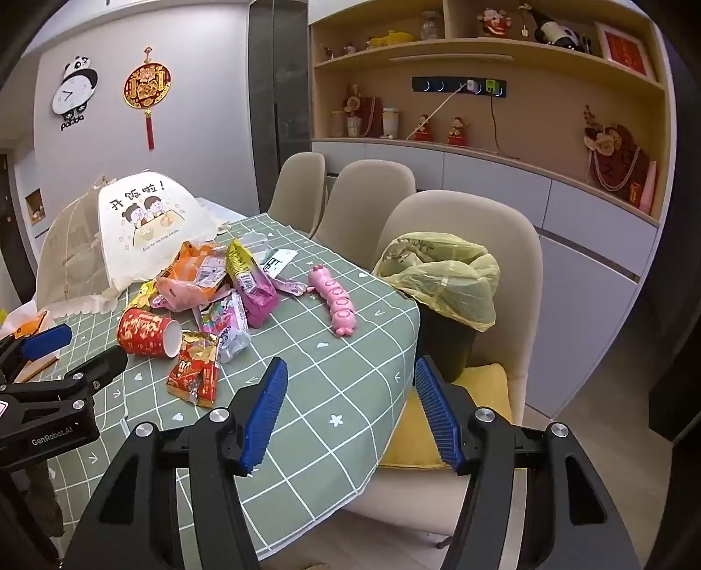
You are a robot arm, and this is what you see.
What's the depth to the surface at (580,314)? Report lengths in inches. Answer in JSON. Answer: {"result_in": 27.9}
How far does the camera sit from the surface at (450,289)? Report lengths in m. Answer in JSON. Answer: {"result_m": 0.399}
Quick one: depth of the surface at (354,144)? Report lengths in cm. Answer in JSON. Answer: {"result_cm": 118.4}
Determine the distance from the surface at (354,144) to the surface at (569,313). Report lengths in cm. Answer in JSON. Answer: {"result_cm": 119.9}
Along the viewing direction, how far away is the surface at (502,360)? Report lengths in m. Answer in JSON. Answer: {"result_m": 0.576}
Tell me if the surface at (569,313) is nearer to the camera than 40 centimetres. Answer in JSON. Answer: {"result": false}
